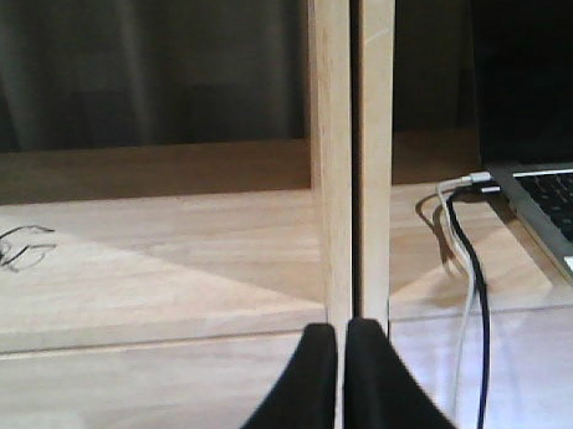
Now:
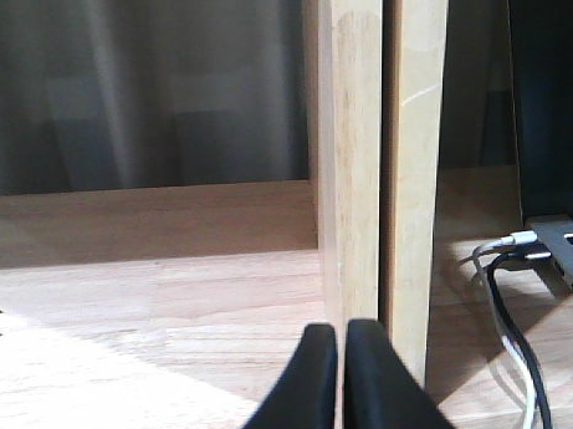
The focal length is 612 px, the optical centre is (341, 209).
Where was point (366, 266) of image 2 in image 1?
[341, 168]
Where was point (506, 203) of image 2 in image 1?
[471, 153]
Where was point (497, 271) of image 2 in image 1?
[457, 202]
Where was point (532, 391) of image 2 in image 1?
[473, 277]
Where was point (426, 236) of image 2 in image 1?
[386, 146]
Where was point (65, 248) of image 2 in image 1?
[100, 188]
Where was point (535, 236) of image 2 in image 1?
[489, 176]
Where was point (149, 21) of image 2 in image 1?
[167, 3]
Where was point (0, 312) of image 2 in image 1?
[53, 231]
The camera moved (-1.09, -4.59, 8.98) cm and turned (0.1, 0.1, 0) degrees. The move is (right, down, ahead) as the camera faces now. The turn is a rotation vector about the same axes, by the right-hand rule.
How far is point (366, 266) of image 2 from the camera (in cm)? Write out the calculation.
Match in image 1: (341, 168)
Lens distortion: small
Without the rotation = (341, 168) rotated by (-0.1, -0.1, 0) degrees = (340, 169)
Disparity in y = 169 − 266 = -97 px
Pixels from centre = 169 − 209 = -40 px
Depth = (focal length × move down − pixels from centre × move ahead) / disparity = (612 × (-4.59) − (-40) × 8.98) / (-97) = (-2809.08 − (-359.2)) / (-97) = -2449.88 / (-97) = 25.3 cm
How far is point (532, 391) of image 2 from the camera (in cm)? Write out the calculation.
Match in image 1: (473, 277)
Lens distortion: small
Without the rotation = (473, 277) rotated by (-0.1, -0.1, 0) degrees = (472, 278)
Disparity in y = 278 − 391 = -113 px
Pixels from centre = 278 − 209 = 69 px
Depth = (focal length × move down − pixels from centre × move ahead) / disparity = (612 × (-4.59) − 69 × 8.98) / (-113) = (-2809.08 − 619.62) / (-113) = -3428.7 / (-113) = 30.3 cm
